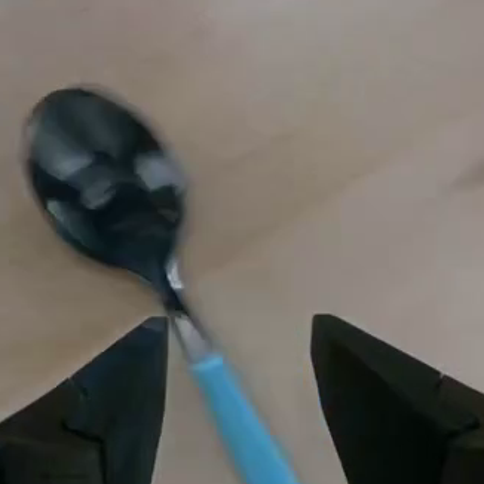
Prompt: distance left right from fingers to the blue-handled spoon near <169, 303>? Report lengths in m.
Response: Left: 0.019m

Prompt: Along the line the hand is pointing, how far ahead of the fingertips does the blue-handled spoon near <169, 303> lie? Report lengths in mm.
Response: 20mm

